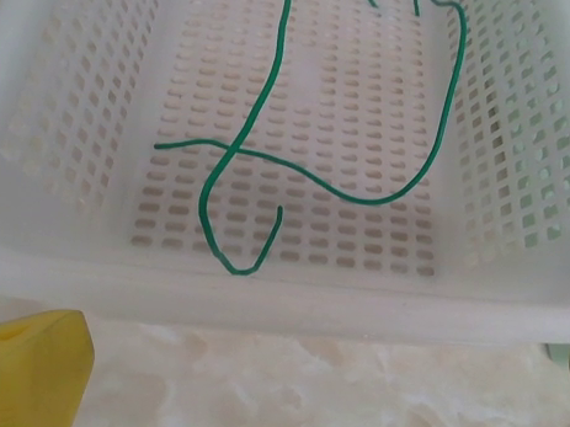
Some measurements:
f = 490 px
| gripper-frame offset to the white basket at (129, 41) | 11.7 cm left, then 1.2 cm up, then 21.0 cm forward |
